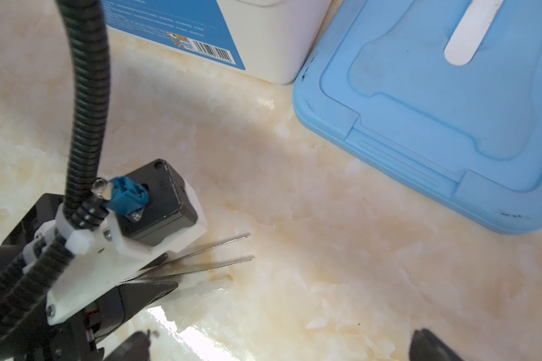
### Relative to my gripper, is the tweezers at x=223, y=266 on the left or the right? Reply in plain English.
Confirmed: left.

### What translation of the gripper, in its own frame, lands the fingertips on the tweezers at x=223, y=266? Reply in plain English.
Move 48 millimetres to the left, 81 millimetres down and 131 millimetres forward.

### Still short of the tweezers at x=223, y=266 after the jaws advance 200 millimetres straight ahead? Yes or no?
no

